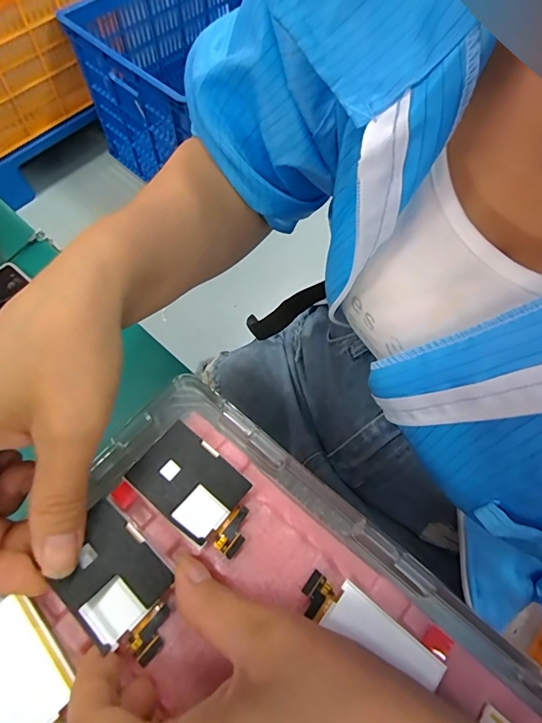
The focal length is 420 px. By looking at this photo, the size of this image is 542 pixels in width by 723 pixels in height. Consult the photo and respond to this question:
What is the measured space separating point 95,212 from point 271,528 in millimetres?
1417

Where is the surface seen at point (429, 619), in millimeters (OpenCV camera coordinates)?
(65, 106, 174)

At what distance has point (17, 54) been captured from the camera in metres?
1.032

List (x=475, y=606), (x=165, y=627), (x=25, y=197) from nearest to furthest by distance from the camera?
(x=165, y=627)
(x=475, y=606)
(x=25, y=197)

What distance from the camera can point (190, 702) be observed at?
15.8 cm

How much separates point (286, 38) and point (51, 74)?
4.091 feet

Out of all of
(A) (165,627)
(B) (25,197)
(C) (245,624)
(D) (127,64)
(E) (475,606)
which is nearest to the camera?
(C) (245,624)

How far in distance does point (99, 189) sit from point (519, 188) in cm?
144.7

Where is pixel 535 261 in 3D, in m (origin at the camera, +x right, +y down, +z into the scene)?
(0.111, -0.042, 0.177)

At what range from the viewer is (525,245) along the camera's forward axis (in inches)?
7.03

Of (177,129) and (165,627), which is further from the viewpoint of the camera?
(177,129)

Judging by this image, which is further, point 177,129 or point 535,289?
point 177,129

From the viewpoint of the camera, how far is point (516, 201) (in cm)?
17.6

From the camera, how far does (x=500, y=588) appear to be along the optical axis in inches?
14.04

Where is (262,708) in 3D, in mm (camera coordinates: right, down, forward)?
(-2, 90, 111)

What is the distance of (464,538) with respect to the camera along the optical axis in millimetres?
324

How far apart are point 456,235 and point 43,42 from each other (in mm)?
1319

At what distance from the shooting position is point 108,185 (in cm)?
138.3

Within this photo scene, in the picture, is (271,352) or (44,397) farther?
(271,352)

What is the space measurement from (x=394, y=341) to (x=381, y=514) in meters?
0.225

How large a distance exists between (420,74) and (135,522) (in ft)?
0.675

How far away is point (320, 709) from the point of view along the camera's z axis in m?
0.112

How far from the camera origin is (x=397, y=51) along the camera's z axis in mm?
153
